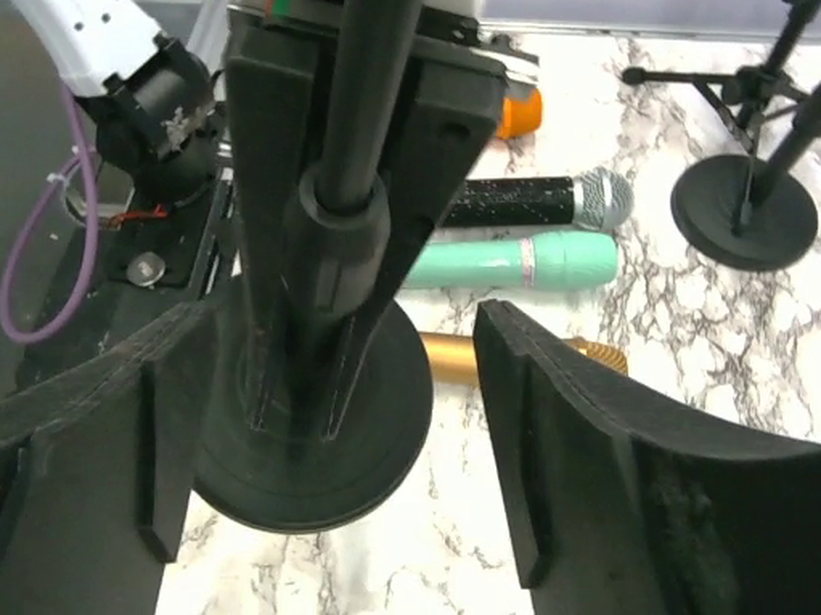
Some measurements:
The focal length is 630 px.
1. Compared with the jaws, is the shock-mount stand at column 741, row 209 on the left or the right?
Right
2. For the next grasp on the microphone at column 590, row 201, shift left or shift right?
Right
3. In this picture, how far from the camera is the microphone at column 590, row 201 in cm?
~48.2 cm
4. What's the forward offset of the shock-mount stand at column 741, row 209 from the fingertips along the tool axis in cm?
~24.2 cm
